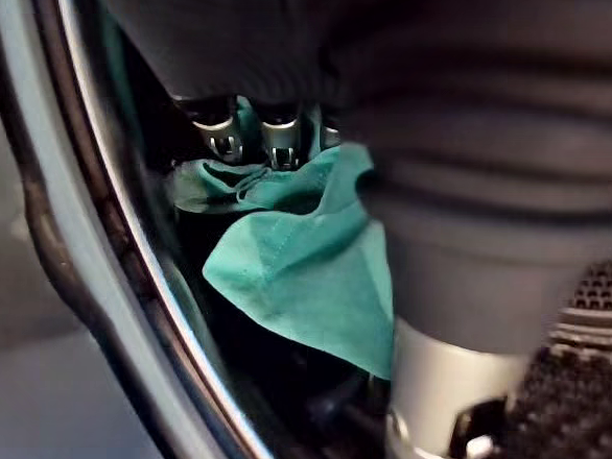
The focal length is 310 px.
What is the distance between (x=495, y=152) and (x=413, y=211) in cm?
1.6

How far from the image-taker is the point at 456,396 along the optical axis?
5.2 cm

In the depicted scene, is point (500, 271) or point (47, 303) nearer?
point (500, 271)

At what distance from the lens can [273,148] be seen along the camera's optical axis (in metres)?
0.128

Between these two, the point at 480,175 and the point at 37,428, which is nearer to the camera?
the point at 480,175

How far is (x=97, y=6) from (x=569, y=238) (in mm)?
115

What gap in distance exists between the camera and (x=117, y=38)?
0.089 metres

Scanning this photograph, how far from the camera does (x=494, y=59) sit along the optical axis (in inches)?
2.01

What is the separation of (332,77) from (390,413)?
0.069 metres

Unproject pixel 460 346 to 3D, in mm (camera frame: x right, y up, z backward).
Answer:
(26, -20, -53)

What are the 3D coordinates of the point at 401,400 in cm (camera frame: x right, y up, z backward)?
(1.8, -3.3, -5.9)

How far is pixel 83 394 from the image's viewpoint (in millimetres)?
99

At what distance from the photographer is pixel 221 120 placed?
10.7 cm

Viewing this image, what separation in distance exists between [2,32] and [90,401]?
3.95 inches

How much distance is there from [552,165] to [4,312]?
0.152 metres

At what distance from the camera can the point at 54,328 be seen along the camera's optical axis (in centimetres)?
10.7

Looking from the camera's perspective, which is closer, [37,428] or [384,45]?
[384,45]

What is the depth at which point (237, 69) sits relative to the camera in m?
0.065

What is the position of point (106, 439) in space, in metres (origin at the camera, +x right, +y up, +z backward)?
(-0.060, -0.063, -0.094)

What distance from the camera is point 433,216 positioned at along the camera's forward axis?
0.164ft

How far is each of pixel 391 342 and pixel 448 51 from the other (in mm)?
71
